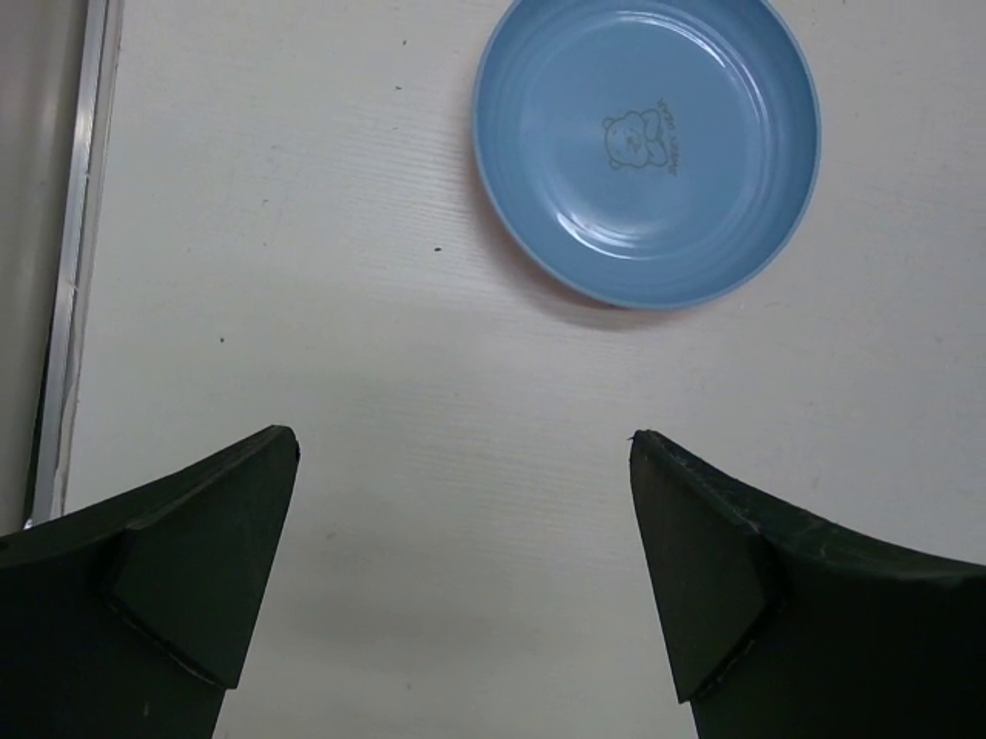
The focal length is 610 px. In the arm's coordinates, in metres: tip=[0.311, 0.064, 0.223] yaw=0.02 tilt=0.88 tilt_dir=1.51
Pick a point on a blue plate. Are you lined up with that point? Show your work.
Blue plate: at (644, 130)
Where the gripper would land, going straight down: (442, 401)
Gap right in the picture ≈ 0.116 m
Gap up in the picture ≈ 0.160 m
Picture right, in the arm's axes = (cos(yaw), sin(yaw)) = (cos(0.02), sin(0.02)) = (1.000, 0.020)
Picture up, in the arm's axes = (-sin(yaw), cos(yaw)) = (-0.020, 1.000)
Move = gap right × picture right + gap up × picture up = 0.116 × (1.000, 0.020) + 0.160 × (-0.020, 1.000) = (0.113, 0.162) m
New position = tip + move = (0.311, 0.064) + (0.113, 0.162) = (0.424, 0.226) m
Length of the move = √(0.113² + 0.162²) = 0.198 m
Lined up (within 0.02 m)? 0.198 ≥ 0.02, so no
